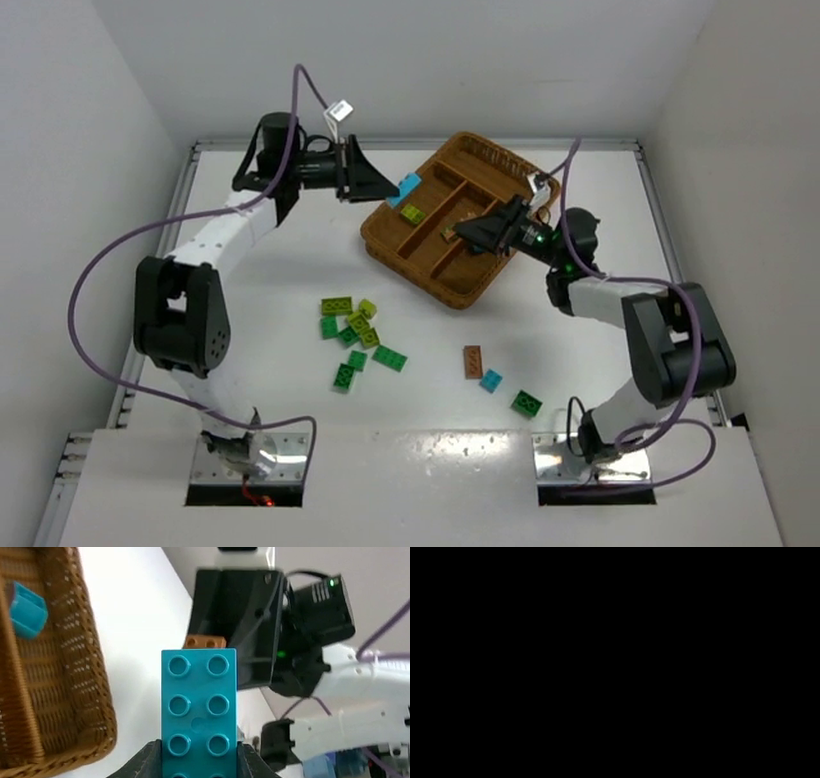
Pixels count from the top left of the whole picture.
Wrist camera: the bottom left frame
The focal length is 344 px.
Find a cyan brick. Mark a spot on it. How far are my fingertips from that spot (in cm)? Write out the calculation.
Where the fingertips would meet: pixel (199, 750), depth ≈ 14.9 cm
Cyan brick: pixel (201, 726), depth ≈ 14.1 cm
Ahead = object depth - fingertip depth = 14.1 - 14.9 = -0.8 cm
Right of the fingertips ≈ 0.1 cm
Down from the fingertips ≈ -1.1 cm
Distance = sqrt(ahead^2 + right^2 + down^2) = sqrt((-0.8)^2 + 0.1^2 + (-1.1)^2) = 1.4 cm
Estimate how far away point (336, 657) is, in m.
0.431
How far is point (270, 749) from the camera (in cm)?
61.8
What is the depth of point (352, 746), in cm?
56.9
